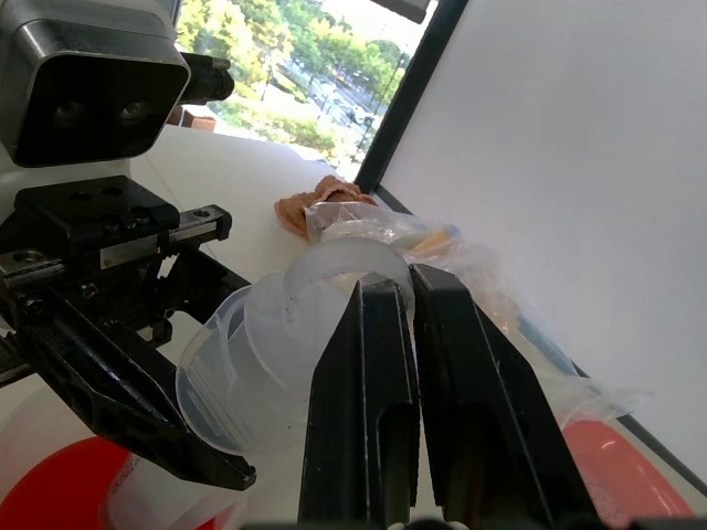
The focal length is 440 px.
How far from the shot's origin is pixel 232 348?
0.102 metres

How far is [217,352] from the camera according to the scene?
0.107m

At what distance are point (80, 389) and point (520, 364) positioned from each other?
99mm

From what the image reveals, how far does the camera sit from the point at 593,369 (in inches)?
22.73

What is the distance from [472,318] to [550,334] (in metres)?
0.611

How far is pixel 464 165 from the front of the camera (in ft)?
2.417

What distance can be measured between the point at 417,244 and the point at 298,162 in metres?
0.395

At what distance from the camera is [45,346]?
4.22 inches

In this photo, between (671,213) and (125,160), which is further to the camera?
(671,213)

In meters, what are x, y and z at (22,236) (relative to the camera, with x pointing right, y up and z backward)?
(-0.093, 0.008, -0.123)

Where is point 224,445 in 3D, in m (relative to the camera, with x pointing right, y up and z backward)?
(-0.029, -0.043, -0.104)

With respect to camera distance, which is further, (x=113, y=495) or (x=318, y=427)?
(x=113, y=495)

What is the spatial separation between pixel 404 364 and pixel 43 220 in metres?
0.108

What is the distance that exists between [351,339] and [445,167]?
0.735 m

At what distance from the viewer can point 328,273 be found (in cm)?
9.5

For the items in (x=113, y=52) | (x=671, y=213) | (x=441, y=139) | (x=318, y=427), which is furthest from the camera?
(x=441, y=139)

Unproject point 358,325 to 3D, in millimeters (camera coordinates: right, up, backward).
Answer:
(2, -10, -72)

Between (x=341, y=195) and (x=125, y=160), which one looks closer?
(x=125, y=160)

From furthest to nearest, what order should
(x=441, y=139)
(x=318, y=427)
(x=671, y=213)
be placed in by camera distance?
(x=441, y=139) → (x=671, y=213) → (x=318, y=427)

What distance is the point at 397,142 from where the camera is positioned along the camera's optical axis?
84.1 cm

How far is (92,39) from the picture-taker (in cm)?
9.6

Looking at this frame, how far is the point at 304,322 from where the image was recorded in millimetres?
102

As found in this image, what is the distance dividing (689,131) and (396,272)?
0.609 metres
